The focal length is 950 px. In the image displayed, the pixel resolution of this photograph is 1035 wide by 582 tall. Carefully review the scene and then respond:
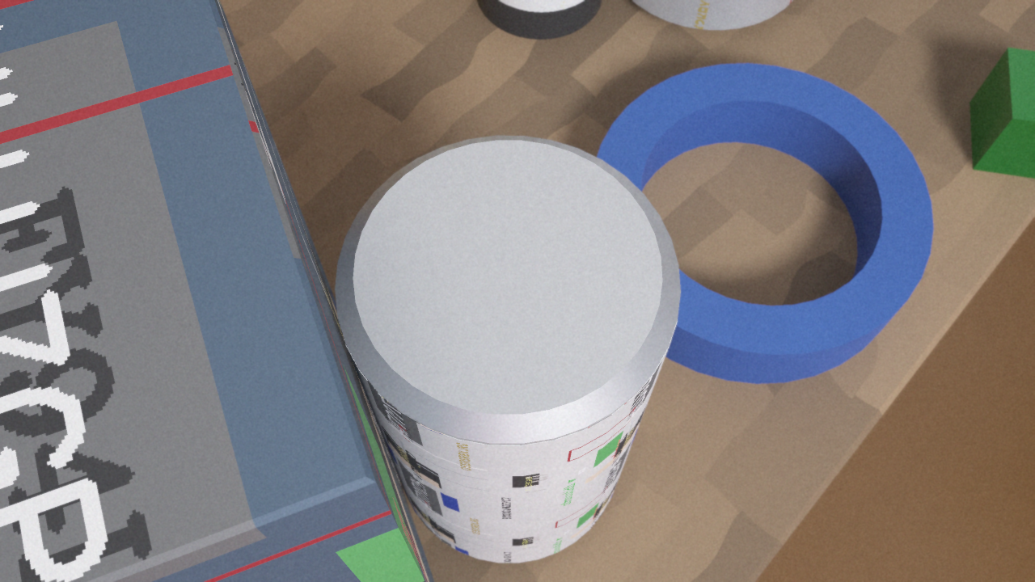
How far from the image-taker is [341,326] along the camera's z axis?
177 millimetres

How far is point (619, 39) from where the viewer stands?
14.14 inches

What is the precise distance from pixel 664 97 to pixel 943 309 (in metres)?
0.12

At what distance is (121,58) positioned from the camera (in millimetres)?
131

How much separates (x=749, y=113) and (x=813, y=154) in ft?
0.09

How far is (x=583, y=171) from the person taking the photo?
0.19 metres

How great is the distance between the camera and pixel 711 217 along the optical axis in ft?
1.06

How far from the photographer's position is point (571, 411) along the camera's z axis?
16.7 centimetres

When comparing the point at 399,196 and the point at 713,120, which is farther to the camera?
the point at 713,120

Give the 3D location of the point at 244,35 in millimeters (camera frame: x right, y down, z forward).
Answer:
(-103, -96, 359)

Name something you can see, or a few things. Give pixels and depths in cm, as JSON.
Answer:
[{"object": "can", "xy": [508, 335], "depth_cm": 17.2}]

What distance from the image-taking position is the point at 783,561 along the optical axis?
94.1cm

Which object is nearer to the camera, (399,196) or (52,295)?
(52,295)

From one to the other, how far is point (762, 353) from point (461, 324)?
133 mm

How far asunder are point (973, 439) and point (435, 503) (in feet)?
3.03

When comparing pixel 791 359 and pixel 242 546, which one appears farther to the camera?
pixel 791 359

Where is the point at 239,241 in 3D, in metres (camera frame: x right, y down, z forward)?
(-0.035, -0.006, 0.118)

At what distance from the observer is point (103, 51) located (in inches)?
5.18
